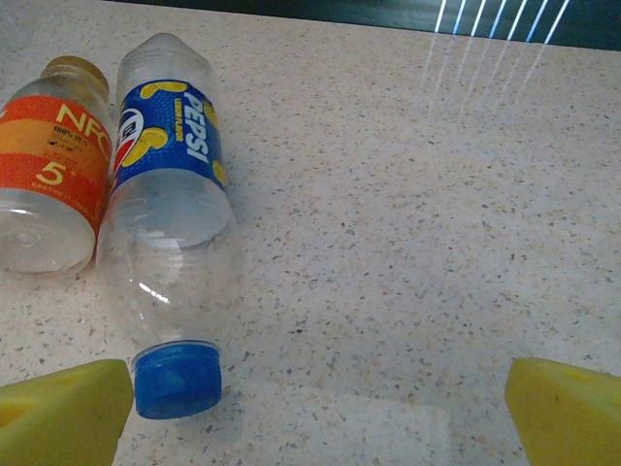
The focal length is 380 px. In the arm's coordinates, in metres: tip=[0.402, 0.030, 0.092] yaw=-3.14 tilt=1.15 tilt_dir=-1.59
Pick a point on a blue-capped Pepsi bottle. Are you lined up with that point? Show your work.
Blue-capped Pepsi bottle: pixel (167, 243)
Going straight down, the gripper lands at: (308, 447)
Offset right in the picture ≈ -0.059 m
Offset up in the picture ≈ 0.064 m
Picture right, in the arm's axes = (cos(yaw), sin(yaw)) = (cos(-3.14), sin(-3.14)) = (-1.000, -0.002)
Picture up, in the arm's axes = (-sin(yaw), cos(yaw)) = (0.002, -1.000)
Move = offset right × picture right + offset up × picture up = -0.059 × (-1.000, -0.002) + 0.064 × (0.002, -1.000) = (0.059, -0.064) m
Goal = tip + move = (0.402, 0.030) + (0.059, -0.064) = (0.461, -0.034) m
Length of the move = √(0.059² + (-0.064)²) = 0.087 m
Lined up (within 0.02 m)? 0.087 ≥ 0.02, so no
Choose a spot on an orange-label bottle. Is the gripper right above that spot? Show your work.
Orange-label bottle: pixel (54, 146)
Going straight down, the gripper lands at: (308, 447)
Offset right in the picture ≈ -0.128 m
Offset up in the picture ≈ 0.121 m
Picture right, in the arm's axes = (cos(yaw), sin(yaw)) = (cos(-3.14), sin(-3.14)) = (-1.000, -0.002)
Picture up, in the arm's axes = (-sin(yaw), cos(yaw)) = (0.002, -1.000)
Move = offset right × picture right + offset up × picture up = -0.128 × (-1.000, -0.002) + 0.121 × (0.002, -1.000) = (0.128, -0.121) m
Goal = tip + move = (0.402, 0.030) + (0.128, -0.121) = (0.530, -0.091) m
Length of the move = √(0.128² + (-0.121)²) = 0.176 m
Lined up (within 0.02 m)? 0.176 ≥ 0.02, so no
